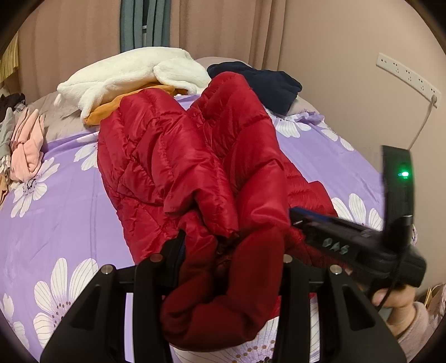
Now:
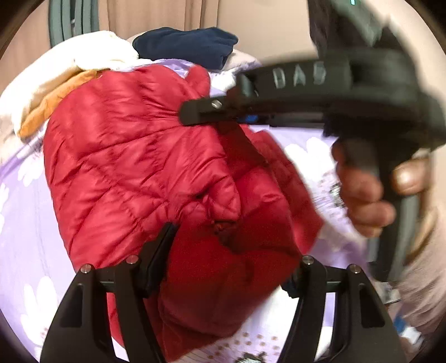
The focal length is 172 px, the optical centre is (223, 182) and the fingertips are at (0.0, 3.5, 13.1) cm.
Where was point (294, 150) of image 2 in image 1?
[337, 204]
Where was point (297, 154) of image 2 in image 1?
[340, 208]
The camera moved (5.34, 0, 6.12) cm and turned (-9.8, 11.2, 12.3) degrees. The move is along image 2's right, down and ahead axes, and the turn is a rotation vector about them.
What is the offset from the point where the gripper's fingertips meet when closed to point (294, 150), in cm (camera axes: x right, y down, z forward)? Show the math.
In image 1: (337, 204)
Lens distortion: too large to triangulate
Estimated depth ≈ 29.8 cm
Right of the camera ≈ 13.2 cm
Down from the camera ≈ -6.0 cm
From the fingertips = (right, down, depth) - fingertips = (13.2, -6.0, 29.8) - (0.0, 3.5, 13.1) = (13.2, -9.5, 16.7) cm
Would the fingertips close on that exact spot? no
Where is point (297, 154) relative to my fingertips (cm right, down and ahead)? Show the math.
In image 1: (340, 208)
Lens distortion: too large to triangulate
Estimated depth ≈ 29.3 cm
Right of the camera ≈ 13.6 cm
Down from the camera ≈ -5.3 cm
From the fingertips = (right, down, depth) - fingertips = (13.6, -5.3, 29.3) - (0.0, 3.5, 13.1) = (13.6, -8.8, 16.2) cm
Would the fingertips close on that exact spot? no
